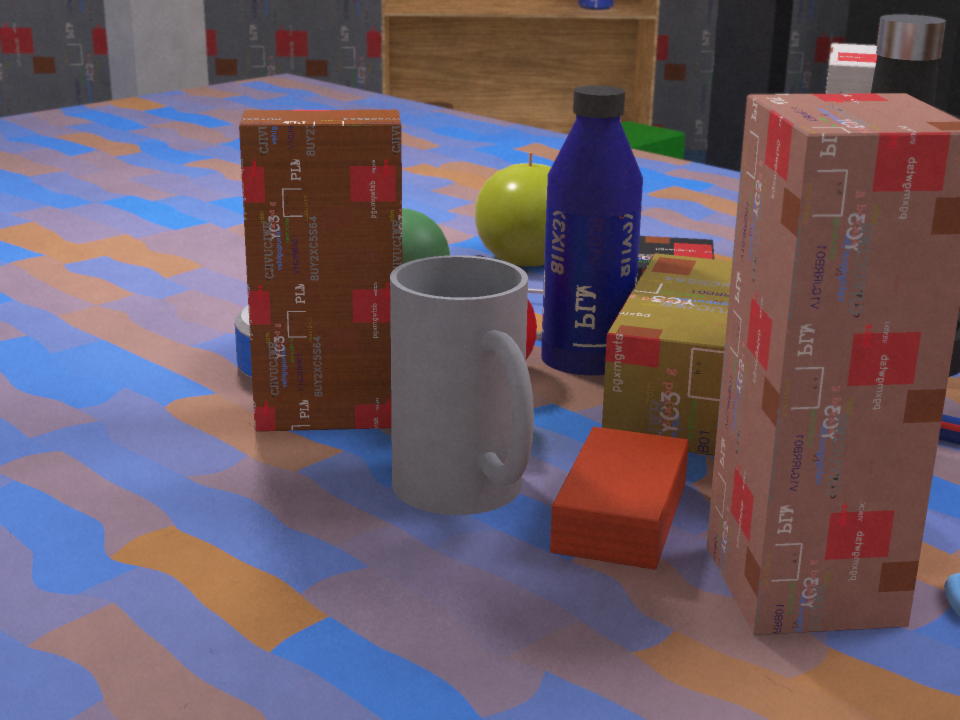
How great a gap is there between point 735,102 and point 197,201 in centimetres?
269.8

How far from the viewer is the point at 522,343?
653 millimetres

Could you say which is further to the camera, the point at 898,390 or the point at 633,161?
the point at 633,161

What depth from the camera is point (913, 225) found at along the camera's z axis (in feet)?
1.667

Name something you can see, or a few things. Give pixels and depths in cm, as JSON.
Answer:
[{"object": "bottle", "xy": [590, 233], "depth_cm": 79.6}]

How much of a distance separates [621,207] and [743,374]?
24.2cm

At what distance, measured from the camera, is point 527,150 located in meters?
1.370

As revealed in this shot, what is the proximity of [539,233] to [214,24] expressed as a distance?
3.435m

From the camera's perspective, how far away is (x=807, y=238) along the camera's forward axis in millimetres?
505

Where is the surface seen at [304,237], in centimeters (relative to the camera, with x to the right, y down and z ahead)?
(-9.2, -6.4, 70.8)

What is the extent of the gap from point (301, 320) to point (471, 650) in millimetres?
237

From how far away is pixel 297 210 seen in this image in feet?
2.304

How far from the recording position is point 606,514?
0.615 m

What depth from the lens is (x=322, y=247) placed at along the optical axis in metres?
0.711

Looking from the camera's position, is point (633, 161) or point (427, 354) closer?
point (427, 354)

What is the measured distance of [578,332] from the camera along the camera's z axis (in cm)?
82.0

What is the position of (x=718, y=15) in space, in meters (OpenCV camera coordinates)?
(0.636, -0.918, 3.612)

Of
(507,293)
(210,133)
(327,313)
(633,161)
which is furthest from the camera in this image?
(210,133)
